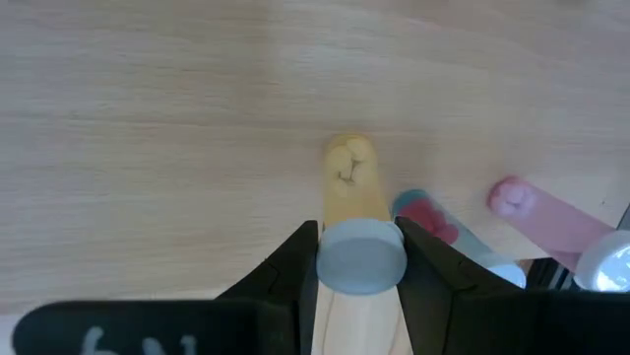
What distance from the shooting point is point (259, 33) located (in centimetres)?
11.3

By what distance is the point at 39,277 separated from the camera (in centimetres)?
13.6

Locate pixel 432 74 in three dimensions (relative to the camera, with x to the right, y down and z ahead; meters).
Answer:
(0.047, -0.043, 0.133)

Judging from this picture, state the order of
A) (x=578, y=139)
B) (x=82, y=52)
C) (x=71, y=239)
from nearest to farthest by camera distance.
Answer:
(x=82, y=52) < (x=71, y=239) < (x=578, y=139)

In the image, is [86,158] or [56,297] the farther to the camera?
[56,297]

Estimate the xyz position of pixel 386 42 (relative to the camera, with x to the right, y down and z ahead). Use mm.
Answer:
(26, -52, 123)

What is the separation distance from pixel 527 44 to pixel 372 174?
0.284 feet

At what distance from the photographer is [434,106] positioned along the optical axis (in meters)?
0.14

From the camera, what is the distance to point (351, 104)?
131 mm

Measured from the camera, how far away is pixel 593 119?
0.16m

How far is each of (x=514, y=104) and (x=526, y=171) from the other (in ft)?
0.13

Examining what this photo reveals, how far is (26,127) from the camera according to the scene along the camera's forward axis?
4.38 inches

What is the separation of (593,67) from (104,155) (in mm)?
213

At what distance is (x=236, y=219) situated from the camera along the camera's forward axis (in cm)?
14.3

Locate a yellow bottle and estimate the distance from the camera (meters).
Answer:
(350,187), 0.121 meters

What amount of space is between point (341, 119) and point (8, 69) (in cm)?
11.5

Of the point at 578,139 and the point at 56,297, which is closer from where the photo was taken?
the point at 56,297

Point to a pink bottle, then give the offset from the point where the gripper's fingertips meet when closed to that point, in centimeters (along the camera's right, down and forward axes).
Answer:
(543, 217), offset (9.3, 0.0, 3.8)

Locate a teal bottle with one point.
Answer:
(431, 222)

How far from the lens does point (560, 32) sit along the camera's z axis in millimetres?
135
